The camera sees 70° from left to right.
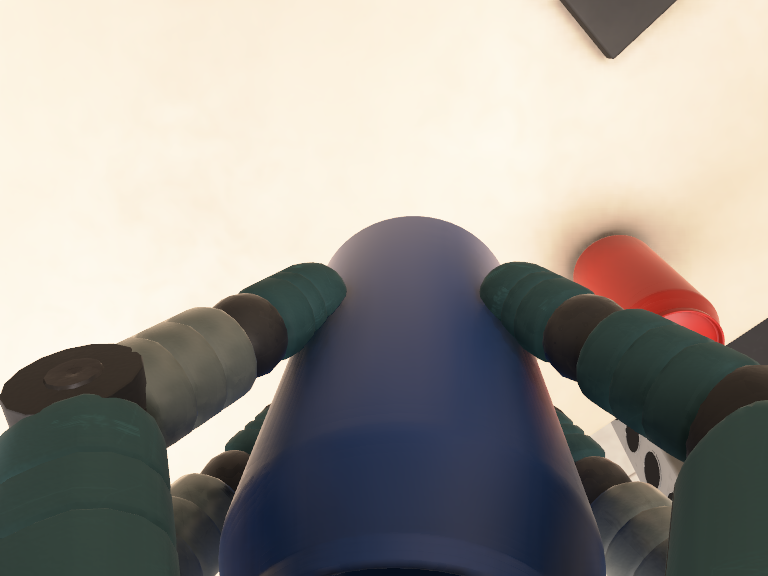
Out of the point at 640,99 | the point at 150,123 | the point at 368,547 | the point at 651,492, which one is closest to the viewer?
the point at 368,547

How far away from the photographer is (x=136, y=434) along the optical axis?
0.219 feet

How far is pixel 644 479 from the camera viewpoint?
86.3 cm

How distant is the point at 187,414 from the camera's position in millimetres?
82

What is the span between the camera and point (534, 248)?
405mm

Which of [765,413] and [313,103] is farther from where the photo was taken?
[313,103]

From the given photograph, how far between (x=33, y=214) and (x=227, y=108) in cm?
17.8

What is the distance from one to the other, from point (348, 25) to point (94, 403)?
33.5 cm

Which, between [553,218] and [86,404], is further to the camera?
[553,218]

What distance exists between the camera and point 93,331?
456 millimetres

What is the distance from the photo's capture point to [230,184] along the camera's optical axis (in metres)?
0.397

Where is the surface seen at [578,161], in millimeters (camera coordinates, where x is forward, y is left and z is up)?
(377, -134, 87)

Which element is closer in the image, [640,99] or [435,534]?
[435,534]

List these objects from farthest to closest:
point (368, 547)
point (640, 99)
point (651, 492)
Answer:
point (640, 99)
point (651, 492)
point (368, 547)

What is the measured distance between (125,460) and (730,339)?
0.475 m

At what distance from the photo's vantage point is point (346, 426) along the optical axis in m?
0.072

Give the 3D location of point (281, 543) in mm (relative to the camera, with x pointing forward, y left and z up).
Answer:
(66, 12, -31)

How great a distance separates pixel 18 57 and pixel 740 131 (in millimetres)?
487

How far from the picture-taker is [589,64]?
35.1cm

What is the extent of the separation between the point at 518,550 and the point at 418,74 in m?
0.342

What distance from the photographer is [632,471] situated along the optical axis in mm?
1472

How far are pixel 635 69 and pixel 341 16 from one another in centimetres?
19.2

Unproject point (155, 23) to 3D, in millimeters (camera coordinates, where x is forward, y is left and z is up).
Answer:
(355, 149, 172)
